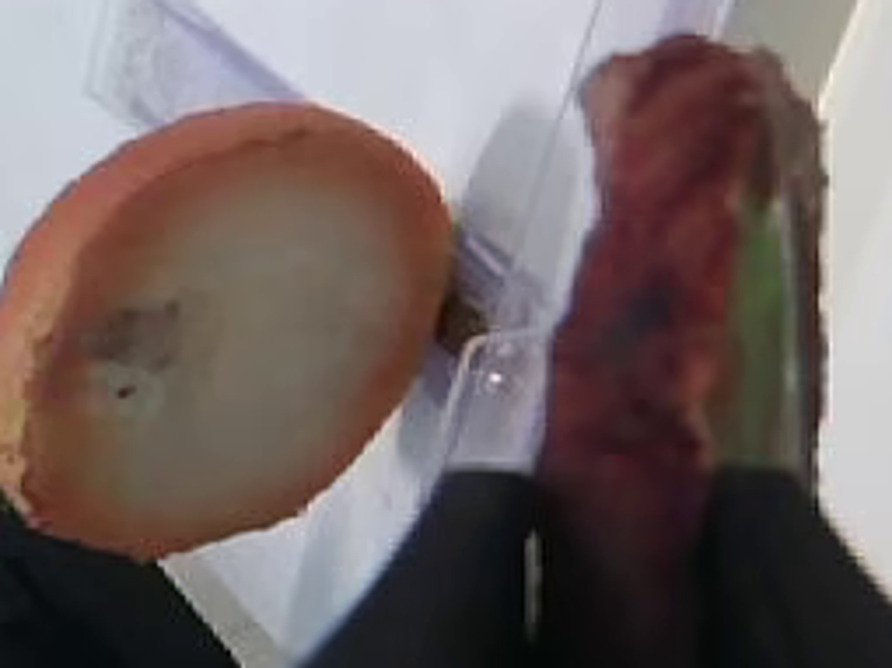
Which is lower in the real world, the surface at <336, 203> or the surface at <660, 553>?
surface at <336, 203>

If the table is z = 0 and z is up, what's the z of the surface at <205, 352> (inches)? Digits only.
2.6

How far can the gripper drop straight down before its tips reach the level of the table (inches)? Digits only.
6.2

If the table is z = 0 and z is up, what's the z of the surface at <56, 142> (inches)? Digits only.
0.0

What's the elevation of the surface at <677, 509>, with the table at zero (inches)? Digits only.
6.4

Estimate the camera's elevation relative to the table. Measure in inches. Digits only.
9.6

